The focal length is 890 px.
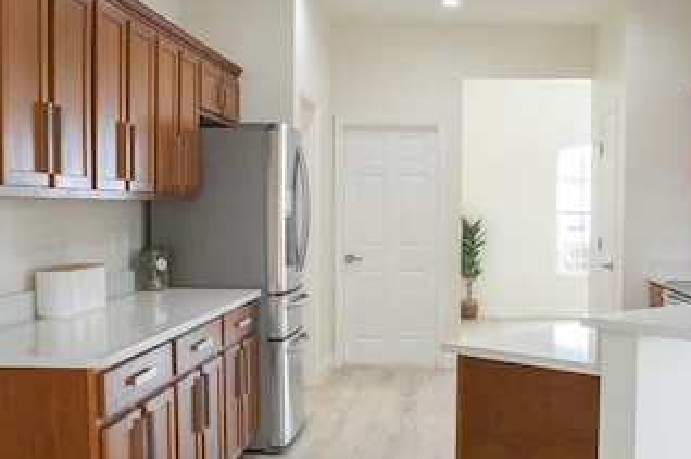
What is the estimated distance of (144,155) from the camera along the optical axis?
4084mm

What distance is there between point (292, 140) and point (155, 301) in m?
1.24

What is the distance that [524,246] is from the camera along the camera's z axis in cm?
1078

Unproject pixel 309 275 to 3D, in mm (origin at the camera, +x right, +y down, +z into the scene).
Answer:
(-248, 337, 6551)

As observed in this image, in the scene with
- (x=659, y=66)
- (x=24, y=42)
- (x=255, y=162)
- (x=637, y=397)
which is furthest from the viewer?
(x=659, y=66)

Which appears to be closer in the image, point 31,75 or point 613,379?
point 613,379

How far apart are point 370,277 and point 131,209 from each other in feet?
10.00

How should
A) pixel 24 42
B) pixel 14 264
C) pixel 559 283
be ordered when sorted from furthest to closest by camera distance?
pixel 559 283, pixel 14 264, pixel 24 42

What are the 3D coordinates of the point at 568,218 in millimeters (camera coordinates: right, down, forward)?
(2760, -139, 10787)

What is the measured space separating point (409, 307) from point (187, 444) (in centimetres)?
408

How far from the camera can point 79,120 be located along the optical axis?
342 cm

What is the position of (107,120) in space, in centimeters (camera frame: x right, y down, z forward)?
(-92, -42, 368)

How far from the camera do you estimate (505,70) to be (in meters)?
7.33

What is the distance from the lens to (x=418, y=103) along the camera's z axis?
7.39 meters

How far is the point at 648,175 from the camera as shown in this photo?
19.6 feet

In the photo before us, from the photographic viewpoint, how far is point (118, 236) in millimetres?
4628

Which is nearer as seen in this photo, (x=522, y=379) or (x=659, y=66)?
(x=522, y=379)

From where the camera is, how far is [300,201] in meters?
5.12

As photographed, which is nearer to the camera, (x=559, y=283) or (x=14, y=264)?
(x=14, y=264)

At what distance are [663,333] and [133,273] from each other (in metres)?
3.15

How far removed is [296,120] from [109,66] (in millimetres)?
2259

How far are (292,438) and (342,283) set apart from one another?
2630mm

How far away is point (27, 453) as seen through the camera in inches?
106
